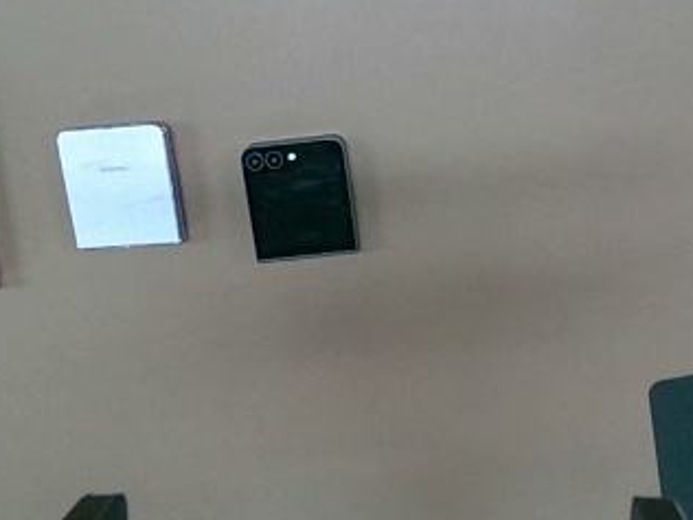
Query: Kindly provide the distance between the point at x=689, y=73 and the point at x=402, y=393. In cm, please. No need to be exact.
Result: Approx. 31 centimetres
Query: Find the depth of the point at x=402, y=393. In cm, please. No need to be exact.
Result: Approx. 65 centimetres
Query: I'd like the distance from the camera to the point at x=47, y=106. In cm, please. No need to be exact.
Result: Approx. 60 centimetres
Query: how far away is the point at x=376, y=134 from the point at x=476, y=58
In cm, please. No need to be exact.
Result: Approx. 9 centimetres
